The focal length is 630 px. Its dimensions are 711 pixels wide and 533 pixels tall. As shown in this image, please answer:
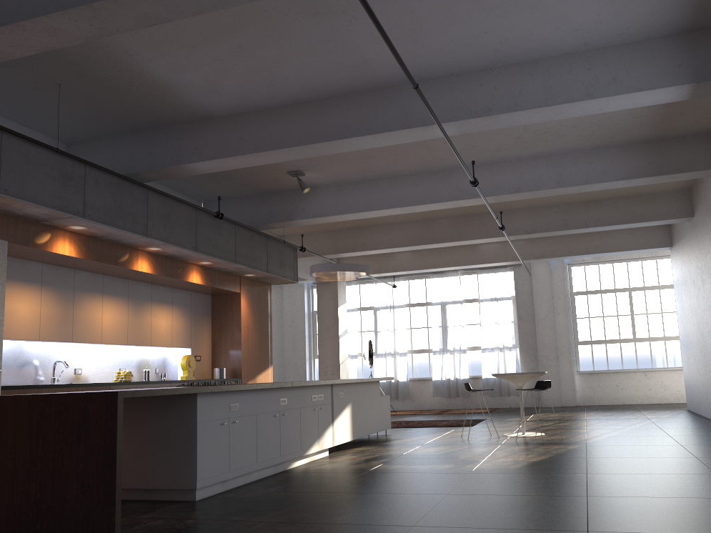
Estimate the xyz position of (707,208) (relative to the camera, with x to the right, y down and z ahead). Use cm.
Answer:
(545, -90, 959)

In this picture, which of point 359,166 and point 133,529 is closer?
point 133,529

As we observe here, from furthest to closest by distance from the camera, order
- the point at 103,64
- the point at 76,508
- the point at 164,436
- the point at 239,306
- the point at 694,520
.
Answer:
the point at 239,306, the point at 103,64, the point at 164,436, the point at 76,508, the point at 694,520

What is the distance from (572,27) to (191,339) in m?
7.13

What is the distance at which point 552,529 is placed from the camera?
3.85 m

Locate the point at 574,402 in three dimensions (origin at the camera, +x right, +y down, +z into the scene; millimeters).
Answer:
(5684, 3527, 16069)

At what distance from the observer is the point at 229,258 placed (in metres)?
9.32

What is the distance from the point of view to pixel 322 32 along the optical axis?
18.3 ft

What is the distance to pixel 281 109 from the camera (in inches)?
277

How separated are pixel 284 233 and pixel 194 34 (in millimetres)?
7707

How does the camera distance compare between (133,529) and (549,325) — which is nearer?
(133,529)

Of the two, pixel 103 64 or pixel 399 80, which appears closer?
pixel 103 64

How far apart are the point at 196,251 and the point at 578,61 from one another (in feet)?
17.2

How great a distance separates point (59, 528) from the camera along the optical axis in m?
4.40

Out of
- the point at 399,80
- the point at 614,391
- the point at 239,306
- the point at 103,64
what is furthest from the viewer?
the point at 614,391

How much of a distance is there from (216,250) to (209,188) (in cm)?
140

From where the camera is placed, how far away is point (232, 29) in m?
5.52

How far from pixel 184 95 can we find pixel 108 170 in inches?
46.0

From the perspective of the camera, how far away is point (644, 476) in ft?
18.1

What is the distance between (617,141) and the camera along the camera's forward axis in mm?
8379

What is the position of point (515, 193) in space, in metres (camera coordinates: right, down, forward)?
(2.27, -1.04, 8.92)

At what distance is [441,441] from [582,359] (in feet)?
28.4

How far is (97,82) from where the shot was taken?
21.1ft
